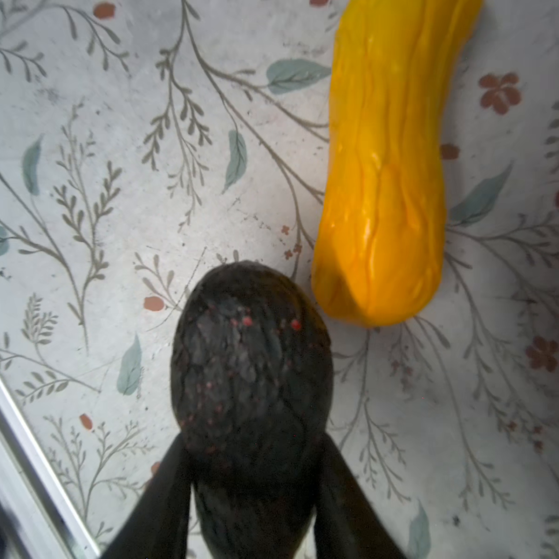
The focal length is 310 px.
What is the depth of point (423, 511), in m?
0.144
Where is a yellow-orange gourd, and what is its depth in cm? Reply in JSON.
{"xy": [400, 39], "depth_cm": 9.3}
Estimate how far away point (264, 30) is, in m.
0.141
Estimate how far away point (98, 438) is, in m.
0.164
